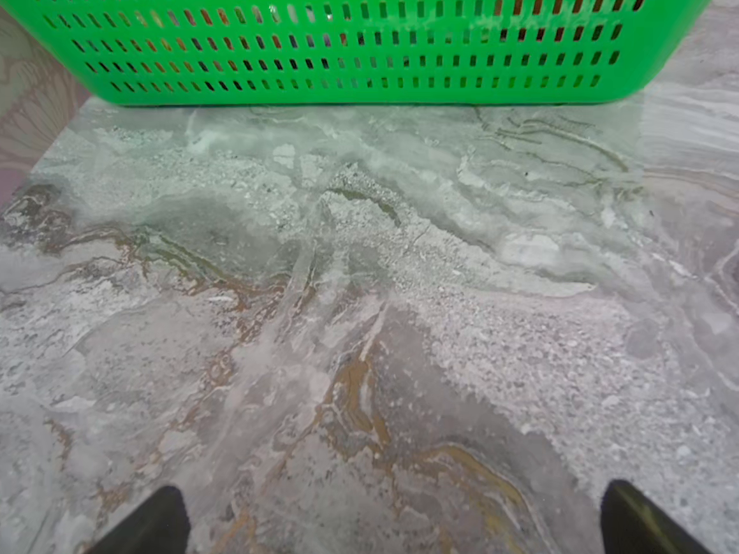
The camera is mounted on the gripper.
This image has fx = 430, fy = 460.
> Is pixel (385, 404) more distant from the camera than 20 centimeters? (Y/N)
N
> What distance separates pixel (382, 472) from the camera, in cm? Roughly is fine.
13 centimeters
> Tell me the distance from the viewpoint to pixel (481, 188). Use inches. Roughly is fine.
7 inches
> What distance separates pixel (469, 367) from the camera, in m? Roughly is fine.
0.15 meters
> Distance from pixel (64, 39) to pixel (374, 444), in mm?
211 millimeters
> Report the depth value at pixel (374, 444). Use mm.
138 millimeters
